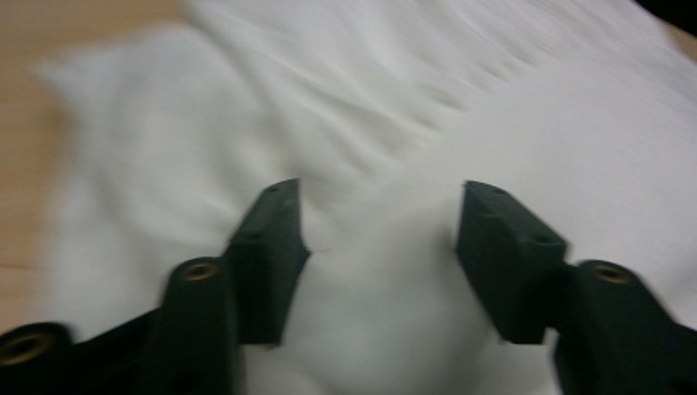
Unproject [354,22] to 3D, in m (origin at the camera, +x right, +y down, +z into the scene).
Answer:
(0.004, -0.126, 0.256)

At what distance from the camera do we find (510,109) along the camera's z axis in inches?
8.90

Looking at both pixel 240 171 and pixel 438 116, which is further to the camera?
pixel 438 116

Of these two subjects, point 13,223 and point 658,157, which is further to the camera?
point 658,157

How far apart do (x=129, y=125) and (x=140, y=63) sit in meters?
0.053

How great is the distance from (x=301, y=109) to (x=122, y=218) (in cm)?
9.9

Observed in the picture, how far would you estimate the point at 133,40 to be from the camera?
0.209m

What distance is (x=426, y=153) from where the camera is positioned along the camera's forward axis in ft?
0.617

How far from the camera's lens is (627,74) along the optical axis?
283 mm

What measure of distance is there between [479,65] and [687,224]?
15.3 cm

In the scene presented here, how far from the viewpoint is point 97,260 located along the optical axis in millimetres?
127

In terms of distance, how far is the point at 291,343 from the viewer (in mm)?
103

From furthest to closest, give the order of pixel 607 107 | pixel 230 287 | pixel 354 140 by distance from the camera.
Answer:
pixel 607 107 → pixel 354 140 → pixel 230 287

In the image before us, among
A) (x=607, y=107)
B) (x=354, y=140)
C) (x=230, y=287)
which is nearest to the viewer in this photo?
(x=230, y=287)

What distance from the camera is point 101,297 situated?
0.110 meters

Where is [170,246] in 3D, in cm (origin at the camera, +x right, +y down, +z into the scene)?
(-6.4, 1.7, 12.8)

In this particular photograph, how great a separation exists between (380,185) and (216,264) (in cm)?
11.0

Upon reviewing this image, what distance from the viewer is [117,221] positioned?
137mm

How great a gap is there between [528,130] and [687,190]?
0.094 metres

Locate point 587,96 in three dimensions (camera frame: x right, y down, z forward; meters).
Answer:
(0.170, -0.072, 0.251)

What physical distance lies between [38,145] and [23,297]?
73 millimetres

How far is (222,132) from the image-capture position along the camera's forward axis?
174 millimetres
